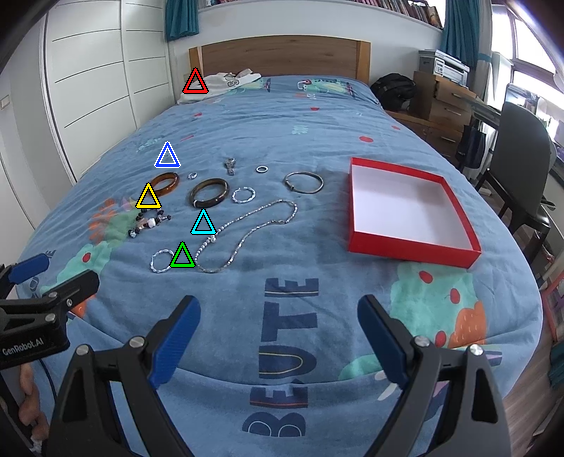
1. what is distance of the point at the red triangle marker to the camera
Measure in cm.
It's about 149.7 centimeters away.
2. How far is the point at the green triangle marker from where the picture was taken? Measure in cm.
About 28.2 centimeters.
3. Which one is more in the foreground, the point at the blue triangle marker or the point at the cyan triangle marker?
The point at the cyan triangle marker is closest.
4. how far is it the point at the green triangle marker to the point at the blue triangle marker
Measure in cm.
approx 39.0 centimeters
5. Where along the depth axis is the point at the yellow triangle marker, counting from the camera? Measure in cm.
Estimated at 38.6 centimeters.
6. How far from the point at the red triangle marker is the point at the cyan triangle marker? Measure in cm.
About 195.0 centimeters.
